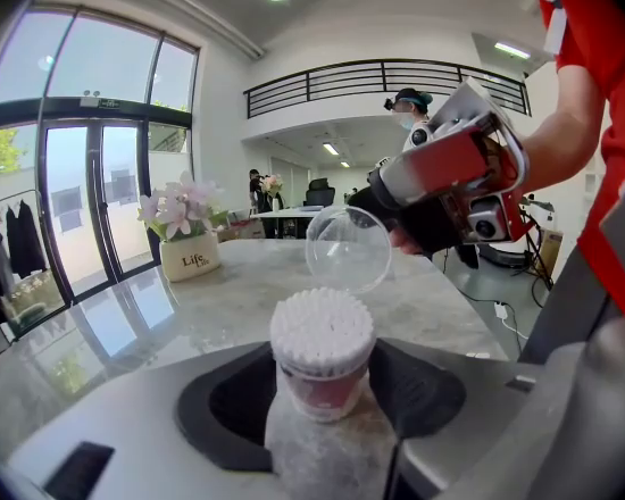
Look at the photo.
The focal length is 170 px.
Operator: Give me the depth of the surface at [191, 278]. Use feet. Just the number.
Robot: 1.0
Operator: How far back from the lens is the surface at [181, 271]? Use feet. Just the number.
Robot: 0.9
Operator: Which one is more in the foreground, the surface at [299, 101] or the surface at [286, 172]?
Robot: surface at [299, 101]
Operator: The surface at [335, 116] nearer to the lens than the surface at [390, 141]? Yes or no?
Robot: yes
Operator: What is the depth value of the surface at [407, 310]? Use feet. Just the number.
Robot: 0.6
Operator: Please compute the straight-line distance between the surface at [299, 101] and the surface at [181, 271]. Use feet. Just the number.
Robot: 13.1
